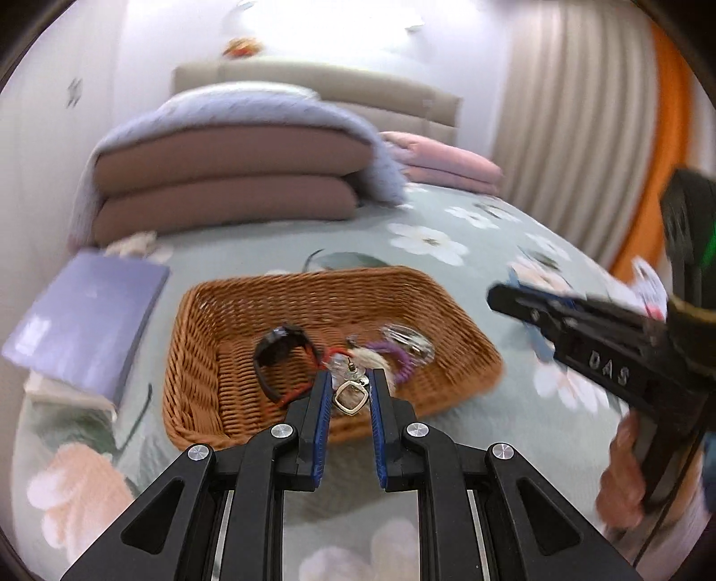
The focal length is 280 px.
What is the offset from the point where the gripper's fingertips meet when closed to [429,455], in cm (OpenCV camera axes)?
(2.2, 0.7, -6.4)

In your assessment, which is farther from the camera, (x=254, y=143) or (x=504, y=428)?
(x=254, y=143)

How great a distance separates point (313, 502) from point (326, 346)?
0.157 meters

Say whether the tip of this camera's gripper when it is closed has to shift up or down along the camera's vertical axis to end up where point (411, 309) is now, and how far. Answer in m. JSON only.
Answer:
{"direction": "up", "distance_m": 0.031}

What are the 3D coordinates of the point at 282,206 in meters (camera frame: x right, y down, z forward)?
(-0.146, -0.208, 0.537)

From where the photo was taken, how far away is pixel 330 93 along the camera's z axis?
122.5 centimetres

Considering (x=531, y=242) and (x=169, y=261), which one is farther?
(x=531, y=242)

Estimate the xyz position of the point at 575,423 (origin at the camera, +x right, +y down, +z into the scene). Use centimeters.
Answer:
(28.4, 14.9, 24.1)

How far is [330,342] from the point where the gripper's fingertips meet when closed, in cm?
16.3

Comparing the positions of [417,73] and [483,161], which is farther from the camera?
[417,73]

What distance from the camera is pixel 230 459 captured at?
65 mm

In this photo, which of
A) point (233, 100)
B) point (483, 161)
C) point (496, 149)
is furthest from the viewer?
point (496, 149)

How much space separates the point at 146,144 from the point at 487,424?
685 mm

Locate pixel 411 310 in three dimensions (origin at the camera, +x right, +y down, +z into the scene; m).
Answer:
(0.074, 0.006, 0.338)

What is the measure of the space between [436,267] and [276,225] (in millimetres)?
331

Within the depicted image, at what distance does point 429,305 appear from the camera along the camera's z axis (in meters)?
0.317

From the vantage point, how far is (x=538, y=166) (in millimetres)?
1433

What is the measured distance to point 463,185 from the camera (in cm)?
122.7

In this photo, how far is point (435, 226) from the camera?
0.680 meters

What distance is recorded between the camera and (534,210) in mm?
1565

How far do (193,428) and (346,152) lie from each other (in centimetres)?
58.2

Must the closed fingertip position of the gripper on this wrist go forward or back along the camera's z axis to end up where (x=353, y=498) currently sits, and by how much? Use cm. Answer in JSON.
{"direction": "forward", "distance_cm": 4.6}

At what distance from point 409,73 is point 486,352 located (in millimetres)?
2015

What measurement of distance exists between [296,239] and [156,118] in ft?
1.277

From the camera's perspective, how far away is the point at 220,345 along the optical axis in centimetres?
26.7

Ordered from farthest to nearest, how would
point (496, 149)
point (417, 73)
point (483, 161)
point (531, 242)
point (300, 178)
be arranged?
point (496, 149) > point (417, 73) > point (483, 161) > point (531, 242) > point (300, 178)

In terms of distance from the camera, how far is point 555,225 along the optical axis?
1.426 meters
